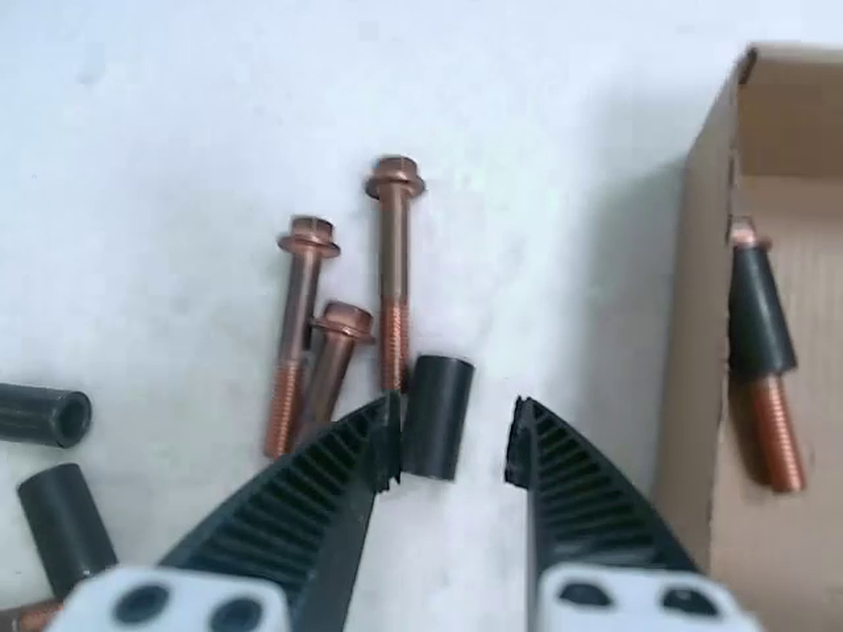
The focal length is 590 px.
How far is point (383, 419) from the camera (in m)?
0.123
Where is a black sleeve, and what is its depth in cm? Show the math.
Pixel: (437, 415)
Opposite edges: (423, 476), (445, 355)
Apparent size = √((445 − 423)² + (476 − 355)²) = 123 px
Real size ≈ 3.5 cm
Depth = focal length × real size ÷ apparent size = 590 × 3.5 ÷ 123 = 16.8 cm
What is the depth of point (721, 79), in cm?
20.0
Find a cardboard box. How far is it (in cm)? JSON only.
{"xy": [685, 342], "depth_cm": 16.5}
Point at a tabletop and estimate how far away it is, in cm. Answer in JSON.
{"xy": [160, 132], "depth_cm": 21.8}
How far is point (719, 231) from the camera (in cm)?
14.6
